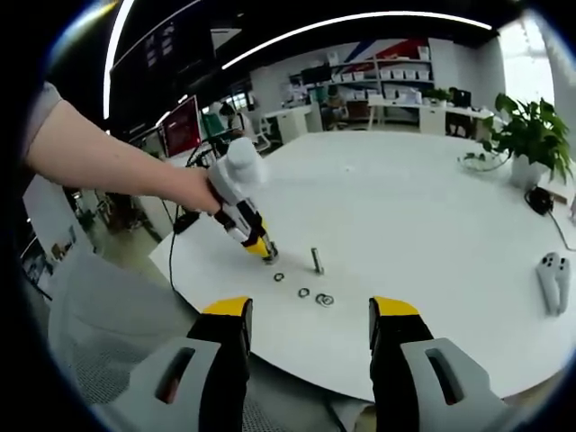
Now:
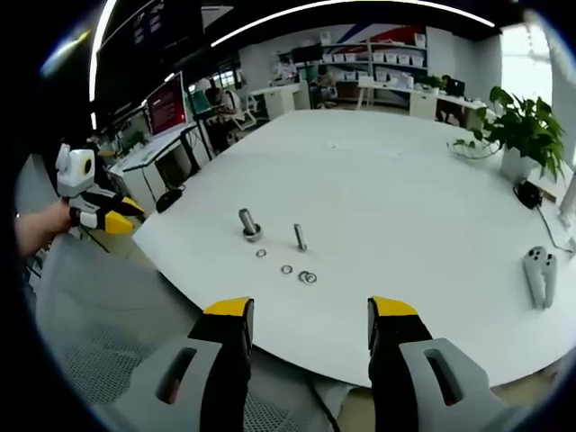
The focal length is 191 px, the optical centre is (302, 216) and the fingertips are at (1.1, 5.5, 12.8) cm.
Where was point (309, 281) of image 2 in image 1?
[326, 303]
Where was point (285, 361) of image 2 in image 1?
[299, 378]
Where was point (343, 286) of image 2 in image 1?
[359, 307]
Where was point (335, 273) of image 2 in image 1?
[350, 293]
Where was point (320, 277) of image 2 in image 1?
[337, 299]
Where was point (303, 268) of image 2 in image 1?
[320, 291]
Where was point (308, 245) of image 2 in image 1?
[324, 268]
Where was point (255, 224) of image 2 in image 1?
[272, 248]
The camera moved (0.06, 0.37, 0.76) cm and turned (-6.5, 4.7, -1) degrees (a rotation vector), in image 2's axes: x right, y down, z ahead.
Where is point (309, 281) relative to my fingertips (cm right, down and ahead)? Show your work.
Match in image 1: (326, 303)
Lens distortion: small
With the camera's turn undone = (326, 303) rotated by (6.5, -4.7, 1) degrees = (308, 278)
Shift in y = 278 - 281 = -3 px, too small to triangulate
Estimated depth: about 27.8 cm
Right of the camera: about 1.1 cm
Down from the camera: about 9.9 cm
Offset = (right, down, depth) - fingertips = (1.1, 9.9, 27.8) - (1.1, 5.5, 12.8) = (0.0, 4.4, 15.0) cm
Between the fingers? no
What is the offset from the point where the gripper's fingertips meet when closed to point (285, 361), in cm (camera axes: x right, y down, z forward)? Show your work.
Match in image 1: (299, 378)
Lens distortion: too large to triangulate
Estimated depth: about 19.4 cm
Right of the camera: about -2.2 cm
Down from the camera: about 18.8 cm
Offset = (right, down, depth) - fingertips = (-2.2, 18.8, 19.4) - (1.1, 5.5, 12.8) = (-3.3, 13.3, 6.6) cm
Between the fingers? no
